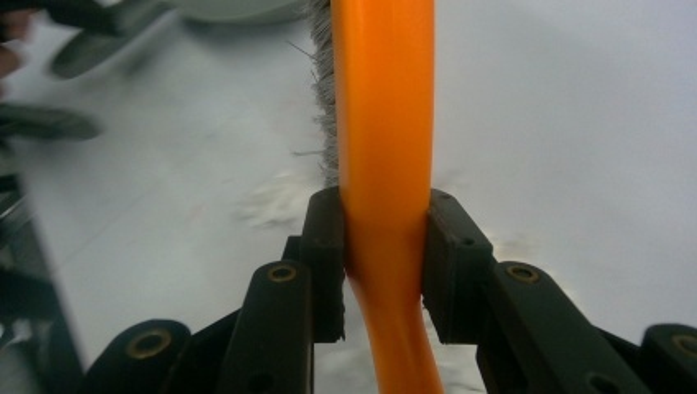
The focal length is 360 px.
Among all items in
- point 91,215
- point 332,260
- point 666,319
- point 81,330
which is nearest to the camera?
point 332,260

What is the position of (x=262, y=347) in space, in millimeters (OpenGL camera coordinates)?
(-13, -22, -52)

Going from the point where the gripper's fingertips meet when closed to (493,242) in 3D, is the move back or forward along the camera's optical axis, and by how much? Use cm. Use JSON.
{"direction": "forward", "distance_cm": 7.2}

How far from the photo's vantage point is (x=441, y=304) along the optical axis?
80 millimetres

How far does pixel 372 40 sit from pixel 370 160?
27 mm

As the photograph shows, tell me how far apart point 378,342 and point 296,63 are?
21.0cm

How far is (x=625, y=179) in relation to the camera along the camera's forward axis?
17.9cm

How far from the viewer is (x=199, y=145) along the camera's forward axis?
10.10 inches

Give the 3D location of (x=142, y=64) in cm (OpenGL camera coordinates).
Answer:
(-16.9, 10.8, -29.1)

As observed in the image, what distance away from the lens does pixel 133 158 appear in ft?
0.885

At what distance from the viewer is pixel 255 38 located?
266 millimetres

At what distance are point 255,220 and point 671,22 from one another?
26.0cm

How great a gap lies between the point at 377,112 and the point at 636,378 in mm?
65

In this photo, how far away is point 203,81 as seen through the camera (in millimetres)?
270

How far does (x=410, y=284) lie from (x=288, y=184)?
152mm

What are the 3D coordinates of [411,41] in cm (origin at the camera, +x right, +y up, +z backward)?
(1.4, 3.5, -8.0)

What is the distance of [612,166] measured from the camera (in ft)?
0.596

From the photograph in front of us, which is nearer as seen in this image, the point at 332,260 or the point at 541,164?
the point at 332,260

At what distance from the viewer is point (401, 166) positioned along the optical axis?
0.085 m

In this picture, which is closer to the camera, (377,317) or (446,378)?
(377,317)

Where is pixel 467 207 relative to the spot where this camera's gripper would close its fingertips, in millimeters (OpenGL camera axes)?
(57, 0, -83)

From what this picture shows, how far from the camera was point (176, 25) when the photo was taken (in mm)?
291

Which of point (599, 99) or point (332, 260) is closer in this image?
point (332, 260)

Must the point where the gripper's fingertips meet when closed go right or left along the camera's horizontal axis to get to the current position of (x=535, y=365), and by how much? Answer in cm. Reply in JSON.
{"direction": "right", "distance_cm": 1.9}

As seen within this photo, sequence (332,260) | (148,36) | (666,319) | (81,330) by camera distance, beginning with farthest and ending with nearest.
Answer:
(148,36) → (81,330) → (666,319) → (332,260)

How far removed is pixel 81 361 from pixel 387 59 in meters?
0.286

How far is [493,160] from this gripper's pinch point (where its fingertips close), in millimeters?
116
